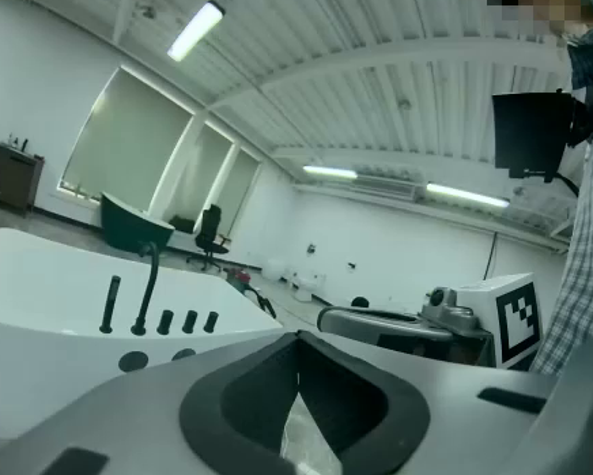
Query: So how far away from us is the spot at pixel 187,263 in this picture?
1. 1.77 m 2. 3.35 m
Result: 2
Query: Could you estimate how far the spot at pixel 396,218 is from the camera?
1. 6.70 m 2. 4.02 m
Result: 2
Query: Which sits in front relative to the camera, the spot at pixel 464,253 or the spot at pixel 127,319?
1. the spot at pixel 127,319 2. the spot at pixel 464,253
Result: 1
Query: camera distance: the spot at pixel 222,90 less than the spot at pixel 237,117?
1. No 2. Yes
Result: 2
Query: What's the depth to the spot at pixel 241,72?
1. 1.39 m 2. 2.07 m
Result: 2
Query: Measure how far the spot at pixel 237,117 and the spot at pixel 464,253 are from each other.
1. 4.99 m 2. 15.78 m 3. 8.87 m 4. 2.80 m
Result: 1
